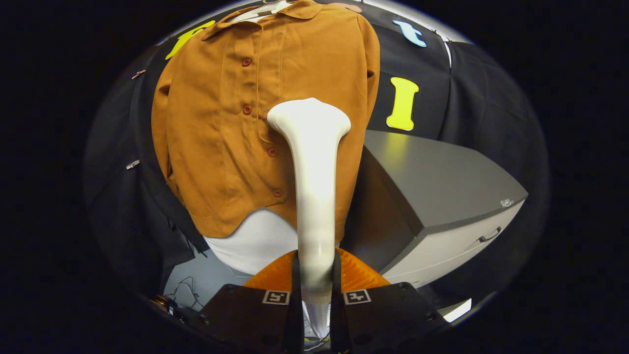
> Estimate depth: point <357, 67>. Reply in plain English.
Close to 169 mm.
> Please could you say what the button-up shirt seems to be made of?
It seems to be made of woven fabric.
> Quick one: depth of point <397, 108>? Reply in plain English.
Its depth is about 602 mm.
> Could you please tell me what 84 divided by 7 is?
84 divided by 7 is 12.
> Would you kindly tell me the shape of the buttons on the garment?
The buttons are round.
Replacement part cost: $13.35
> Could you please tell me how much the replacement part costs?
The replacement part costs $13.35.
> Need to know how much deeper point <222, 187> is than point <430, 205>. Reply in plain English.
Looks like 132 mm.
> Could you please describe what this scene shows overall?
A gripper holds a pale handheld device with a flared head in front of a button-up garment. Dark fabric hangs around the scene, with a few colourful letter shapes on it. A grey cabinet-like piece with a handle stands to the right.
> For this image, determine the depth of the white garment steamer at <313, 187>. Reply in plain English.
Looks like 126 mm.
